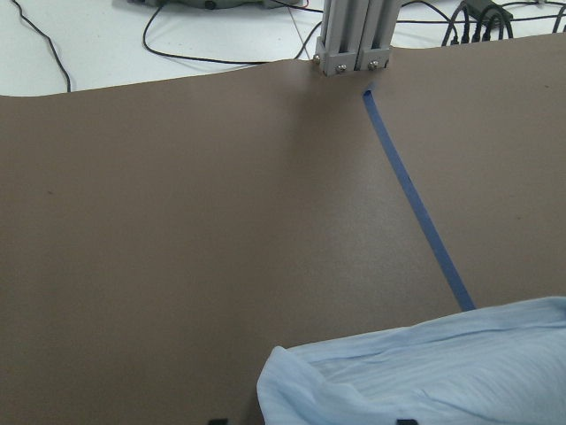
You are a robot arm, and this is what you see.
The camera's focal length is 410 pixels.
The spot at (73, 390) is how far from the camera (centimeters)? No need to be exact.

Estimated at 31 centimeters.

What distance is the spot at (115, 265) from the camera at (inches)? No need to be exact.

The spot at (115, 265) sits about 14 inches away.

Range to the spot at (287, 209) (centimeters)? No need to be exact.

Roughly 39 centimeters.

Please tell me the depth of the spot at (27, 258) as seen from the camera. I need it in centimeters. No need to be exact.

The depth is 35 centimeters.

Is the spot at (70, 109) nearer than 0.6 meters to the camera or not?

yes

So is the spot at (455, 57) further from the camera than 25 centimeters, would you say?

yes

